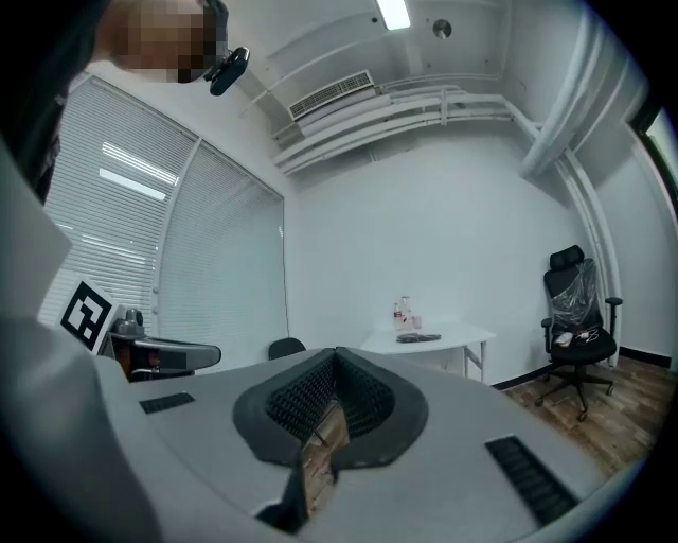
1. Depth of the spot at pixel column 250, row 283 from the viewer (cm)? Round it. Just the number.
127
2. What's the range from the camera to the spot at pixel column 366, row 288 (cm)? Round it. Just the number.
154
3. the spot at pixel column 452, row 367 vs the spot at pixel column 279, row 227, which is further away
spot at pixel column 279, row 227
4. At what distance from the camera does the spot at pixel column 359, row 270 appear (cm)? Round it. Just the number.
159
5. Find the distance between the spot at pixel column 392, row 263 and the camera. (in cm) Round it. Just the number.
148
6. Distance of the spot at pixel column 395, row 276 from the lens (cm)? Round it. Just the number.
145
